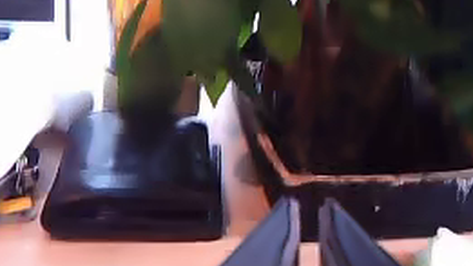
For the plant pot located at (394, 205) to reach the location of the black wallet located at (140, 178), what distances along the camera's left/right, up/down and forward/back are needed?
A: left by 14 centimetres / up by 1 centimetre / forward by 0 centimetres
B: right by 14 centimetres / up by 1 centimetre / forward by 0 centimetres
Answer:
A: left by 14 centimetres / up by 1 centimetre / forward by 0 centimetres
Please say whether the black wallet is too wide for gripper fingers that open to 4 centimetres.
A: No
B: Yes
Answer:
B: Yes
